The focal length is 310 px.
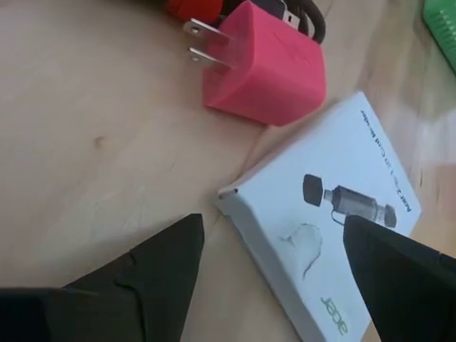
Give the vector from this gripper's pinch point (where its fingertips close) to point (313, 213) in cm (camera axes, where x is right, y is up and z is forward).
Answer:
(1.7, 0.3, 0.9)

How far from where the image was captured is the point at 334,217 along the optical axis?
4.87 inches

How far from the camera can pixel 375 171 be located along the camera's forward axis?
0.498ft

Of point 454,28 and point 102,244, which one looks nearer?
point 102,244

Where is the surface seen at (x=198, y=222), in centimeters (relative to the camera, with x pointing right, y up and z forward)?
(-0.9, -1.7, 10.1)

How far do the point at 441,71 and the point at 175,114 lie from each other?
0.962ft

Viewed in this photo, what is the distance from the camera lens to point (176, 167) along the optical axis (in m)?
0.106

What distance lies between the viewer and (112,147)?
95 millimetres

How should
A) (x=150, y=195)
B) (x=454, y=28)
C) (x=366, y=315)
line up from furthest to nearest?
(x=454, y=28) > (x=366, y=315) > (x=150, y=195)

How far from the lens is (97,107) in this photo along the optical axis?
0.312 ft

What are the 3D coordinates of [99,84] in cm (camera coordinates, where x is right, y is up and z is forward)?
(-4.0, 2.7, 9.7)

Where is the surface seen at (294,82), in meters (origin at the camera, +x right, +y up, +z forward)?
(0.023, 0.030, 0.104)

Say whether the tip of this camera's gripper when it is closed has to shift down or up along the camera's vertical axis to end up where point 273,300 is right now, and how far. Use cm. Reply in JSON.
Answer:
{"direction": "down", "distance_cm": 3.0}

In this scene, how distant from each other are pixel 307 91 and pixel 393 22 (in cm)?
19.1

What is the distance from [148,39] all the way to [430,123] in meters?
0.237

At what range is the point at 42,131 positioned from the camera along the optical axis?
0.086m

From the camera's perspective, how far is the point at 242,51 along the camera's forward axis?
0.101 metres

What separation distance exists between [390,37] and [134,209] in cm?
23.2

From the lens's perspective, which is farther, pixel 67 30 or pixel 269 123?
pixel 269 123

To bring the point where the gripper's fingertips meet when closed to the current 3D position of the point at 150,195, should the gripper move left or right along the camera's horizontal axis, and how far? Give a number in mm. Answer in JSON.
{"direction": "left", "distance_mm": 41}

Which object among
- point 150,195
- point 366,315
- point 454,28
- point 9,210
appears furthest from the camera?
point 454,28

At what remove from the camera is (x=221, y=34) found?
0.374 ft

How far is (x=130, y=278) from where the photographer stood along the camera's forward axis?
0.207 feet

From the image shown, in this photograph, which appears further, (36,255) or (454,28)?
(454,28)

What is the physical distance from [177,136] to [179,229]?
34 millimetres

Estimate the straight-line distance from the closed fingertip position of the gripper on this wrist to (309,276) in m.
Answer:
0.023
